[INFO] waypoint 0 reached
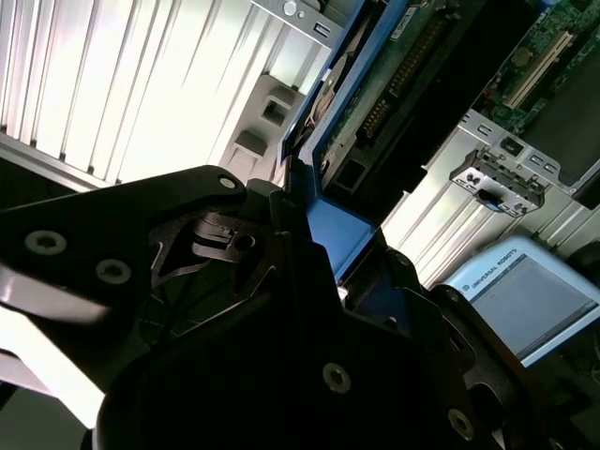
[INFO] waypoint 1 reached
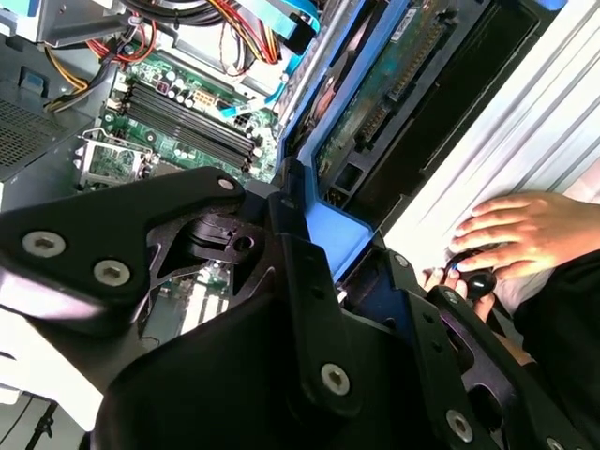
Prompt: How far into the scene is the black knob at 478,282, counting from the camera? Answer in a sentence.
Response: The black knob at 478,282 appears at a camera distance of 46.7 cm.

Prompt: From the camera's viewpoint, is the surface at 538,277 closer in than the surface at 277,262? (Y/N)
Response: N

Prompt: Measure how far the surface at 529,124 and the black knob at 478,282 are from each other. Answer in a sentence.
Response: Measured in 3D, the distance from the surface at 529,124 to the black knob at 478,282 is 19.8 cm.

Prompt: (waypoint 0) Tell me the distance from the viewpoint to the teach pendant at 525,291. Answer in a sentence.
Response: The distance between the lens and the teach pendant at 525,291 is 54.5 cm.

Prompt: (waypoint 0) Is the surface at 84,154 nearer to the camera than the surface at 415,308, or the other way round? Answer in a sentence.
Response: In the depth comparison of the surface at 415,308 and the surface at 84,154, the closer one is the surface at 415,308.

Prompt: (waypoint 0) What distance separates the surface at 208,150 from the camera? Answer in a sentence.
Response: The surface at 208,150 sits 49.2 cm from the camera.

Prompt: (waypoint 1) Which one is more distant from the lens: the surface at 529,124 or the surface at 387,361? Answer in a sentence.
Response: Between the surface at 387,361 and the surface at 529,124, the one that lies farther from the camera is the surface at 529,124.

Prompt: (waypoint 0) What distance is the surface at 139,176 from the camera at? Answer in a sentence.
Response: The depth of the surface at 139,176 is 51.6 cm.

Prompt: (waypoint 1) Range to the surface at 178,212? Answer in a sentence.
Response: From the lens, the surface at 178,212 is about 9.0 cm away.

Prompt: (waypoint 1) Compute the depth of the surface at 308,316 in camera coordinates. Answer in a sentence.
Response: The estimated depth of the surface at 308,316 from the camera is 7.5 cm.

